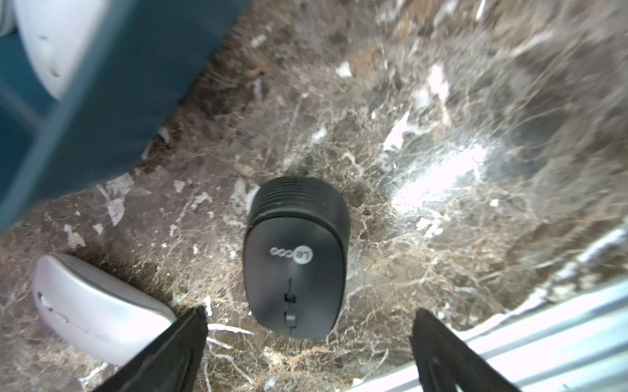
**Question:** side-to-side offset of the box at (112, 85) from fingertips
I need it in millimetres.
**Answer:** From here, 63 mm left.

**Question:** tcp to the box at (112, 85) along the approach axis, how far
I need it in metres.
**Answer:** Roughly 0.017 m.

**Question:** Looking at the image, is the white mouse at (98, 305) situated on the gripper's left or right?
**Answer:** The answer is left.

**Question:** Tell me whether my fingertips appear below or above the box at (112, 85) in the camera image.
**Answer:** The fingertips appear below the box at (112, 85) in the camera image.

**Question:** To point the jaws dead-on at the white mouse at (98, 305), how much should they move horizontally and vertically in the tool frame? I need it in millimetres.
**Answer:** It's 136 mm left and 36 mm down.

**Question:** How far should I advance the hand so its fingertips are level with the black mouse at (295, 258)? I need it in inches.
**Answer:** Still 0.8 in.

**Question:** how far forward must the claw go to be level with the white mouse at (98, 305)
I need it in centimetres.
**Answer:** Around 3.5 cm forward.

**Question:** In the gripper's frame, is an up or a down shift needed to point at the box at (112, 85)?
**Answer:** The gripper should go up.

